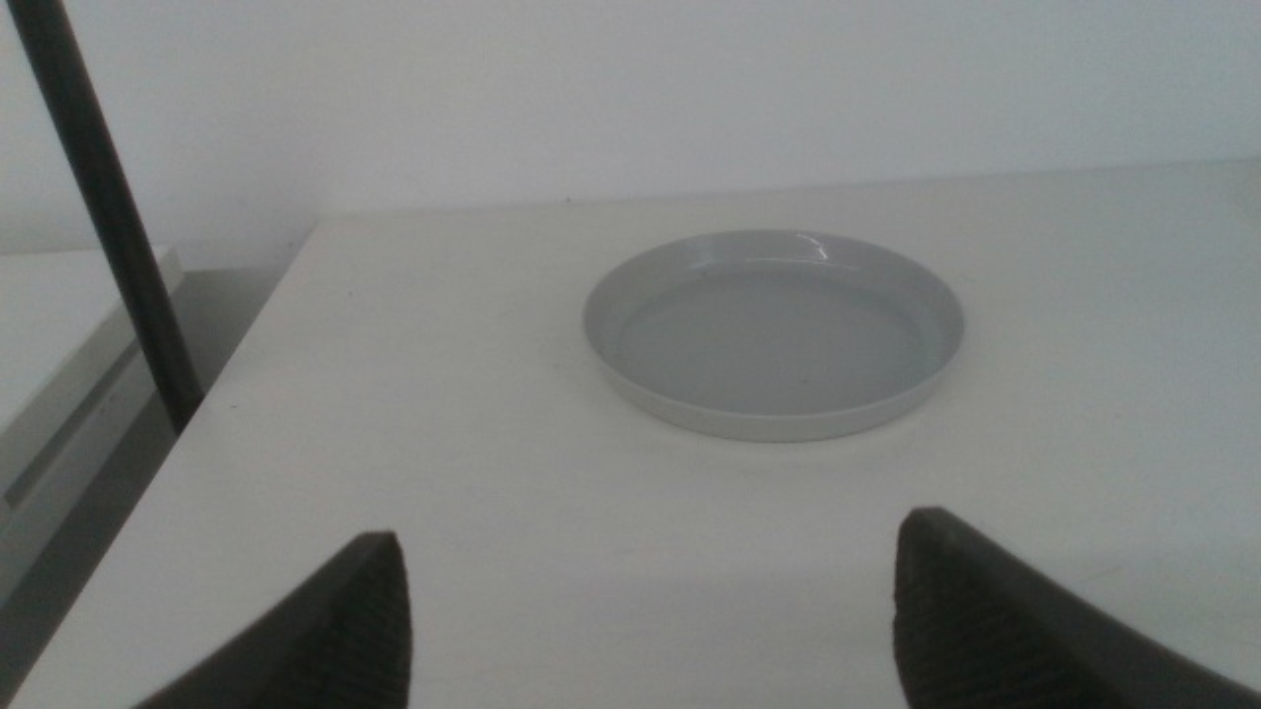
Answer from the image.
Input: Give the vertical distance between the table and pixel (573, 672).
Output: approximately 0.0 centimetres
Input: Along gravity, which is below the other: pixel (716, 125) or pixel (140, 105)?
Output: pixel (716, 125)
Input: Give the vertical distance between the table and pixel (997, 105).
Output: approximately 5.3 centimetres
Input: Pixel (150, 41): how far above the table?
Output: approximately 12.9 centimetres
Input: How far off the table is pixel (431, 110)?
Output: approximately 7.4 centimetres
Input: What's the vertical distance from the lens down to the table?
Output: approximately 23.8 centimetres
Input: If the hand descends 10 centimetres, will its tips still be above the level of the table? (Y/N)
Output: Y
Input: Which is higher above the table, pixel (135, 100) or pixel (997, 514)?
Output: pixel (135, 100)
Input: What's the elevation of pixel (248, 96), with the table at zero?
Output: approximately 9.1 centimetres
